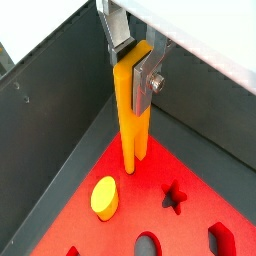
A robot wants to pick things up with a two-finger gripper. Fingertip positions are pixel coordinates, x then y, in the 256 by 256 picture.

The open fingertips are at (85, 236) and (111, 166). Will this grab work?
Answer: Yes

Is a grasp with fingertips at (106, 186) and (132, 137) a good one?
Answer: No

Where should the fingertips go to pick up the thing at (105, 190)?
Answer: [[96, 229], [117, 178]]

